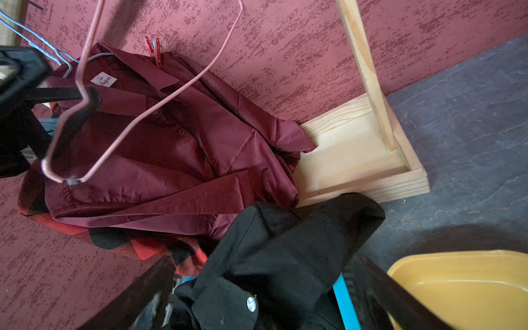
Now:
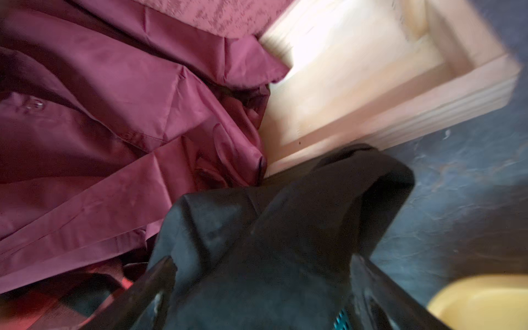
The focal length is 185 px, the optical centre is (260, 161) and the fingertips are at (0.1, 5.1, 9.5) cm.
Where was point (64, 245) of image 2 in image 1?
[195, 209]
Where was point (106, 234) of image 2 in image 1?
[212, 211]
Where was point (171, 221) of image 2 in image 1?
[246, 214]
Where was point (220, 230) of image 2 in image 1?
[279, 223]
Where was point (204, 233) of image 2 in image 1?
[269, 223]
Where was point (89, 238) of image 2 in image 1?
[205, 210]
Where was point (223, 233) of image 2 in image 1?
[280, 225]
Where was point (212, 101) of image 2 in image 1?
[269, 153]
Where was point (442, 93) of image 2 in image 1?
[398, 178]
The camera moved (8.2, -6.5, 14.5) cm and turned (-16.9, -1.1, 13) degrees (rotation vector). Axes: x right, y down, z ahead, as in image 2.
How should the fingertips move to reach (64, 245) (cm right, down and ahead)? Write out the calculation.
Same point in image 1: (195, 209)
Lens distortion: small
Corrected for the turn = (195, 209) rotated by (16.9, 1.1, -13) degrees = (207, 166)
Shift in x = 207 - 64 = 143 px
Pixels from centre = 207 - 260 = -53 px
Depth = (focal length * move right - pixels from centre * move ahead) / shift = (185 * 8.2 - (-53) * 14.5) / 143 = (1517 - (-768.5)) / 143 = 2285.5 / 143 = 16.0 cm
Right of the camera ≈ -17.0 cm
Down from the camera ≈ 6.8 cm
Offset = (right, down, depth) - fingertips = (-17.0, 6.8, 16.0) - (0.1, 5.1, 9.5) = (-17.1, 1.7, 6.5) cm
If I closed now, would that point be between the fingertips? no
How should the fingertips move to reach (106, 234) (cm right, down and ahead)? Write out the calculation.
Same point in image 1: (212, 211)
Lens distortion: small
Corrected for the turn = (212, 211) rotated by (16.9, 1.1, -13) degrees = (224, 164)
Shift in x = 224 - 106 = 118 px
Pixels from centre = 224 - 260 = -36 px
Depth = (focal length * move right - pixels from centre * move ahead) / shift = (185 * 8.2 - (-36) * 14.5) / 118 = (1517 - (-522)) / 118 = 2039 / 118 = 17.3 cm
Right of the camera ≈ -14.5 cm
Down from the camera ≈ 6.4 cm
Offset = (right, down, depth) - fingertips = (-14.5, 6.4, 17.3) - (0.1, 5.1, 9.5) = (-14.6, 1.3, 7.8) cm
If I closed now, would that point be between the fingertips? no
